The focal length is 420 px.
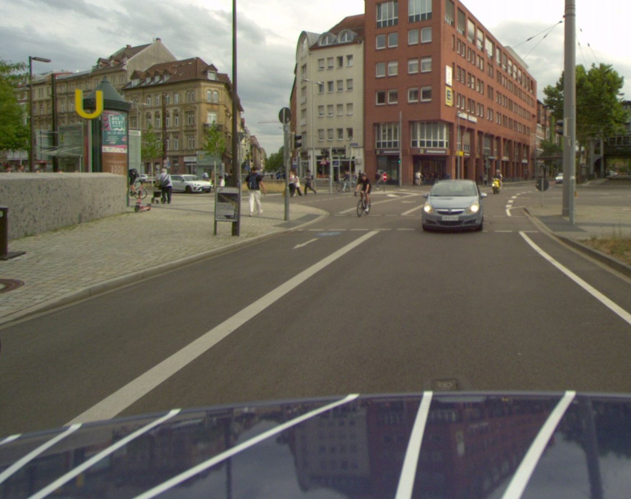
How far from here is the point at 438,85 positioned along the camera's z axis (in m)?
41.9

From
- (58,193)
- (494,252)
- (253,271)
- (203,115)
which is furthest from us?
(203,115)

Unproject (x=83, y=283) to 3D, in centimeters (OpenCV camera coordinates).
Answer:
(-338, 43, 788)

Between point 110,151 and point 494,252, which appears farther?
point 110,151

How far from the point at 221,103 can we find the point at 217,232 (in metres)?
59.6

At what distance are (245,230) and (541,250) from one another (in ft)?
29.0

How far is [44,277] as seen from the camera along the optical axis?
805 centimetres

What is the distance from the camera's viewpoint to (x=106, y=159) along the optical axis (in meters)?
19.4

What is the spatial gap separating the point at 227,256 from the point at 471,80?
48.6m

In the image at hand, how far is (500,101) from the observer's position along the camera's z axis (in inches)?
2293

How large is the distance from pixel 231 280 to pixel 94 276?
2.12 meters

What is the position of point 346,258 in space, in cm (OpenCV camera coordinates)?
(71, 18, 898)

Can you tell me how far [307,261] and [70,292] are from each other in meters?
3.64

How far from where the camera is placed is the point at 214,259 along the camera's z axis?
9.95 m

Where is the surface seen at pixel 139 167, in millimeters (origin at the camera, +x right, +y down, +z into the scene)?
(-11277, -5777, 32254)

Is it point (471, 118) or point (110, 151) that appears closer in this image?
point (110, 151)

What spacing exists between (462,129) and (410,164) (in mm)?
9577

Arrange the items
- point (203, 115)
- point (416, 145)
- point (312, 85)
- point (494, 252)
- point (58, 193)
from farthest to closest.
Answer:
1. point (203, 115)
2. point (312, 85)
3. point (416, 145)
4. point (58, 193)
5. point (494, 252)

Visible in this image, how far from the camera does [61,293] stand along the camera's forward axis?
291 inches

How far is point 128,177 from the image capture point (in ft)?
67.0

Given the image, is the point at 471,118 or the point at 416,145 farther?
the point at 471,118

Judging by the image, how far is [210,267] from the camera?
9284mm

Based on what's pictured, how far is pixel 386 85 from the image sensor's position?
151 feet
